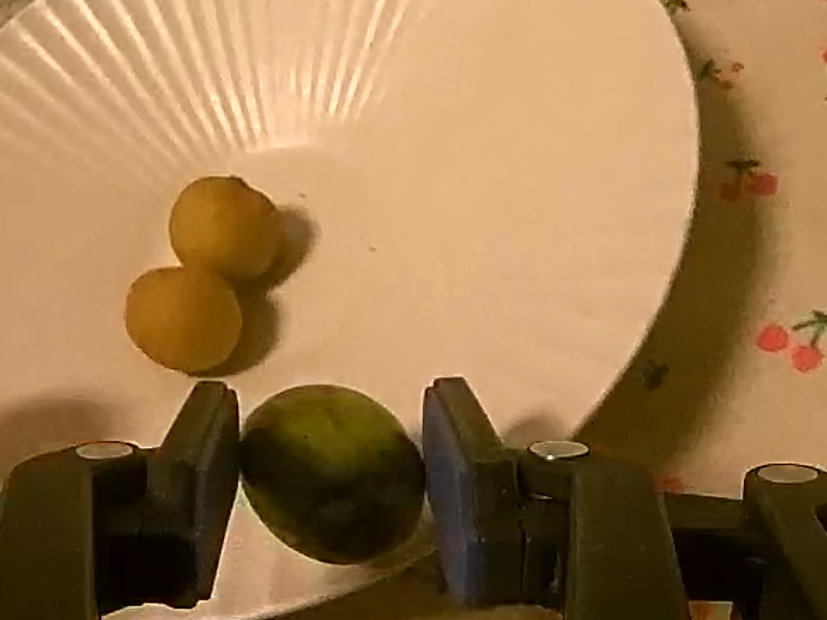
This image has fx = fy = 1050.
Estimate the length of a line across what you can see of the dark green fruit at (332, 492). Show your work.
True span ≈ 2.4 cm
Opposite edges: (332, 386), (332, 562)
Span in the image = 562 − 386 = 176 px
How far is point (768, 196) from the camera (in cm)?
23.0
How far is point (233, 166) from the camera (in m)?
0.29
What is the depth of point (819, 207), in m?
0.22
